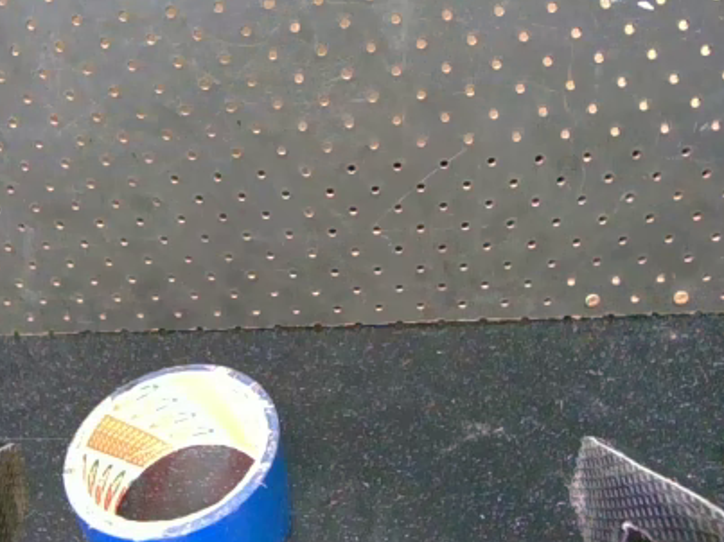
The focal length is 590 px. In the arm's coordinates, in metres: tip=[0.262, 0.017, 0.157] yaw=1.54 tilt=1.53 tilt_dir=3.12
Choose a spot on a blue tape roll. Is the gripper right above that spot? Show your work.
Blue tape roll: at (198, 530)
Where the gripper would land: below the picture
Error right in the picture ≈ -0.045 m
Error up in the picture ≈ 0.057 m
Picture right, in the arm's axes = (cos(yaw), sin(yaw)) = (cos(1.54), sin(1.54)) = (0.031, 1.000)
Picture up, in the arm's axes = (-sin(yaw), cos(yaw)) = (-1.000, 0.031)
Move = error right * picture right + error up * picture up = -0.045 * (0.031, 1.000) + 0.057 * (-1.000, 0.031) = (-0.058, -0.043) m
New position = tip + move = (0.262, 0.017) + (-0.058, -0.043) = (0.204, -0.026) m
Length of the move = sqrt((-0.058)^2 + (-0.043)^2) = 0.072 m
Lined up (within 0.02 m)? 0.072 >= 0.02, so no
